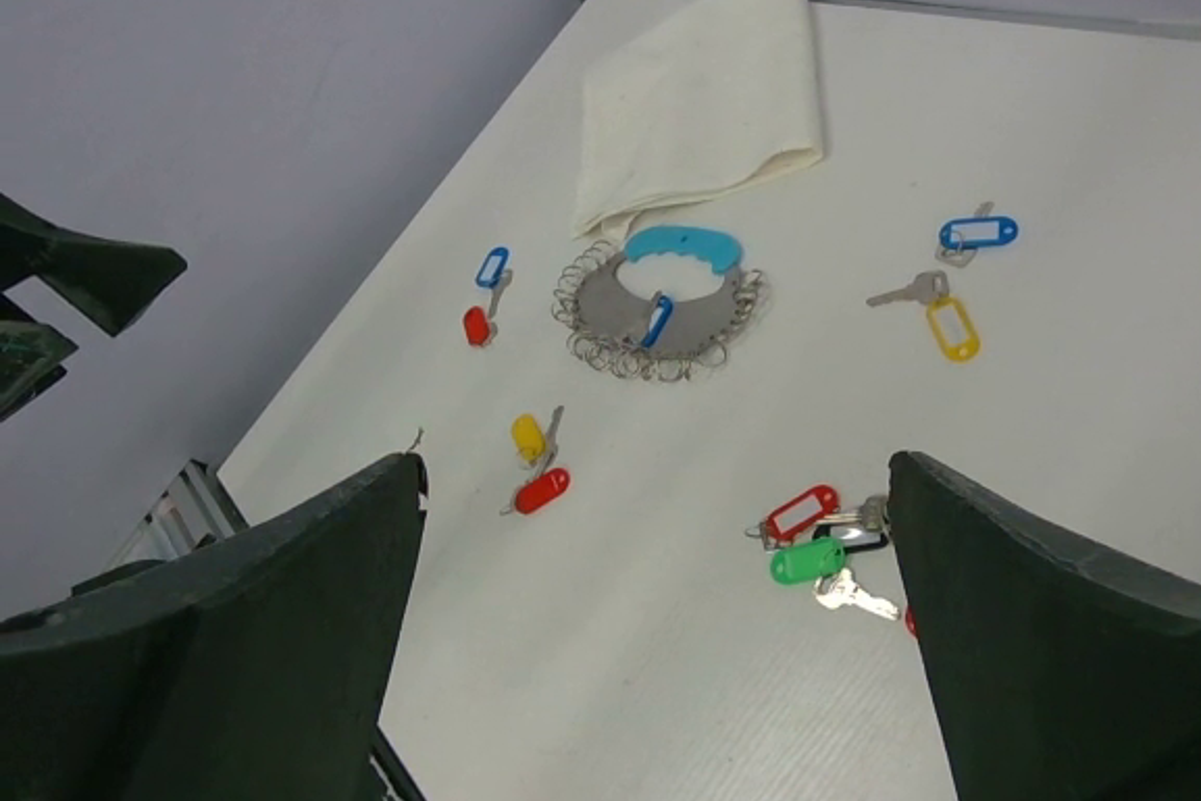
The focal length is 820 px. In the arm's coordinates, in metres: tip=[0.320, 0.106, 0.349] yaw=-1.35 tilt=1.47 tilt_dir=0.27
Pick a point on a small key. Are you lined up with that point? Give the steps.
Small key: at (927, 288)
Where the gripper would land if lowered straight down: (982, 731)
Error right in the picture ~ 0.021 m (measured parallel to the ground, though from here the point appears left of the landing spot)
Error up in the picture ~ 0.271 m
Picture right, in the arm's axes = (cos(yaw), sin(yaw)) = (cos(-1.35), sin(-1.35)) = (0.219, -0.976)
Picture up, in the arm's axes = (-sin(yaw), cos(yaw)) = (0.976, 0.219)
Move = error right * picture right + error up * picture up = 0.021 * (0.219, -0.976) + 0.271 * (0.976, 0.219) = (0.269, 0.039) m
Target = tip + move = (0.320, 0.106) + (0.269, 0.039) = (0.589, 0.145) m
Length of the move = sqrt(0.269**2 + 0.039**2) = 0.272 m
Lined up (within 0.02 m)? 0.272 >= 0.02, so no
